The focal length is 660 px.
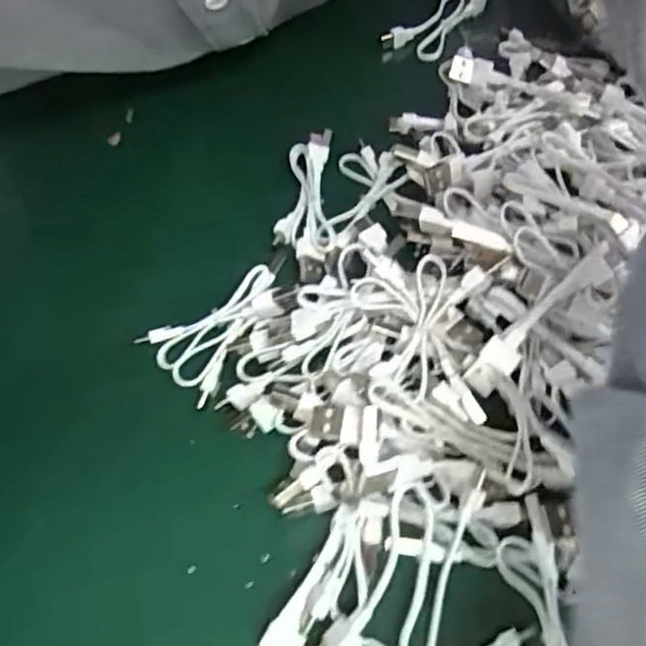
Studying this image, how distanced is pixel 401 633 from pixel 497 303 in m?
0.13

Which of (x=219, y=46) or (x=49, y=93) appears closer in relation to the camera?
(x=219, y=46)

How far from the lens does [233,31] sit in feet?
1.09

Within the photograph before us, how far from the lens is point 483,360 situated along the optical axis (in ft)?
0.83

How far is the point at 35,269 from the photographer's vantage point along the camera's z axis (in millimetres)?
387

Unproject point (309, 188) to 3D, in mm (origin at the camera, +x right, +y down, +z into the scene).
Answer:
(-6, -69, 331)

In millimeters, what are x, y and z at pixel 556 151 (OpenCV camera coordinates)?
(109, -80, 297)

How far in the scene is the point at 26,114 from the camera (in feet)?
1.26

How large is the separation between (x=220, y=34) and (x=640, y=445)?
0.28m

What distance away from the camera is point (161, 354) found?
0.31m

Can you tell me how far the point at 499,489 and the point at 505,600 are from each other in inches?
1.51

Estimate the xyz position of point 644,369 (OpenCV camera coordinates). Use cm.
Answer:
(8.1, 1.2, 16.2)

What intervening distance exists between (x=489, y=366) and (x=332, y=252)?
0.325 feet

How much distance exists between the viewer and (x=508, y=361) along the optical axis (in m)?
0.25

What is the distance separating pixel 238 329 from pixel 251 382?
2.8cm

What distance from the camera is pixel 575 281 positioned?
24.5cm

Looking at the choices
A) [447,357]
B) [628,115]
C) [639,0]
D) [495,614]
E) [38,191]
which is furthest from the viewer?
[38,191]

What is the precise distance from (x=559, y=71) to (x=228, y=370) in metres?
0.23

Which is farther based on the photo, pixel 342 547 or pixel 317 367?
pixel 317 367

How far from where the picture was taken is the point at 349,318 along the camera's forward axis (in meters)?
0.28

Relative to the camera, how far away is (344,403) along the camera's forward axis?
262 mm

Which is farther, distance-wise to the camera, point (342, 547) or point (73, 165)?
point (73, 165)

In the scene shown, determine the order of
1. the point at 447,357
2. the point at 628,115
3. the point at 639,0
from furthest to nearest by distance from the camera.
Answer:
1. the point at 628,115
2. the point at 447,357
3. the point at 639,0
